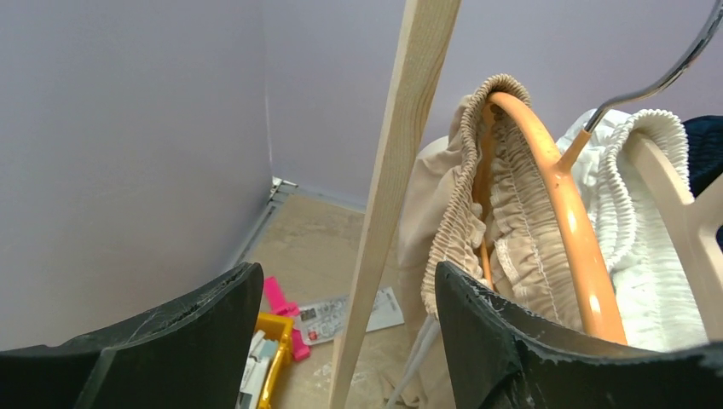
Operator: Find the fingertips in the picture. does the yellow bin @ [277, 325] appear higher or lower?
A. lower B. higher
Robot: A
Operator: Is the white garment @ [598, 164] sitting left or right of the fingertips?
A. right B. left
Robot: A
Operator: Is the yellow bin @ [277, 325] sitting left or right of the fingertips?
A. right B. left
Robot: B
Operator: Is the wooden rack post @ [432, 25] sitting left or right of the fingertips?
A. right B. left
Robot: A
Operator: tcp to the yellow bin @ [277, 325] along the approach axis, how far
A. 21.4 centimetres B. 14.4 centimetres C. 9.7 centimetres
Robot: B
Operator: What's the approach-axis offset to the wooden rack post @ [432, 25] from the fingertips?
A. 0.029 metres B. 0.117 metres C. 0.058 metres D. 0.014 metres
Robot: A
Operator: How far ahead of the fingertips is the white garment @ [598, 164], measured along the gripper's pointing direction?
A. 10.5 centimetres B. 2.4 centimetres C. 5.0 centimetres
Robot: A
